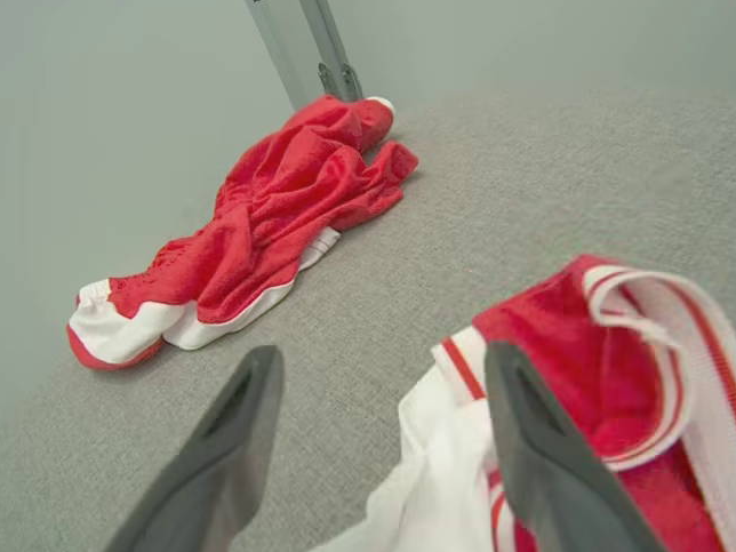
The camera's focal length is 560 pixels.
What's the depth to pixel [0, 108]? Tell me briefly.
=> Looking through the camera, pixel [0, 108] is about 26.4 in away.
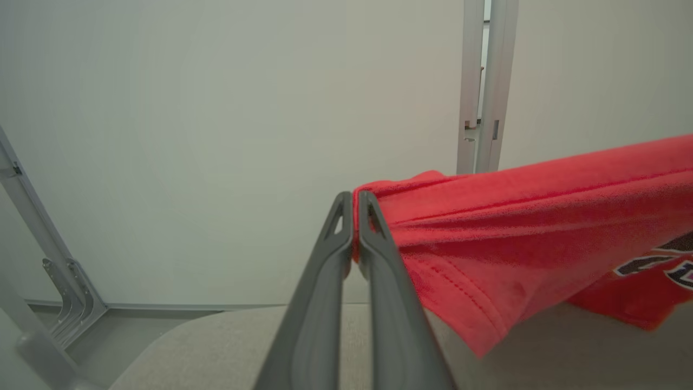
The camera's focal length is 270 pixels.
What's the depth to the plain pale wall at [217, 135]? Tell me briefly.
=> Looking through the camera, the plain pale wall at [217, 135] is about 20.4 in away.
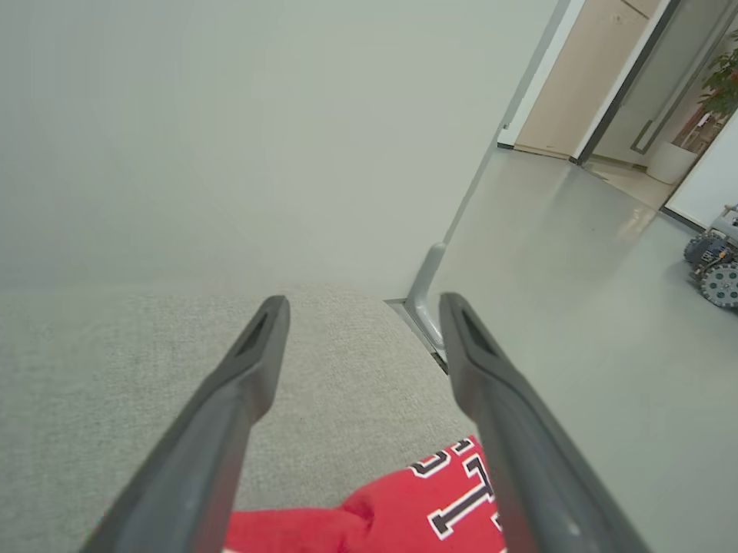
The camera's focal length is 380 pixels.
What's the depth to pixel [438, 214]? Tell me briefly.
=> Looking through the camera, pixel [438, 214] is about 29.9 in away.
